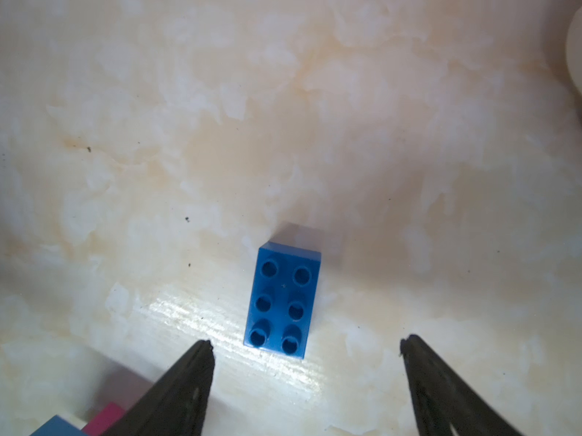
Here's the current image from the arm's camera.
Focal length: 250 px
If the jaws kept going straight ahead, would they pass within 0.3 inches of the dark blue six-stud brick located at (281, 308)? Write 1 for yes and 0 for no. 0
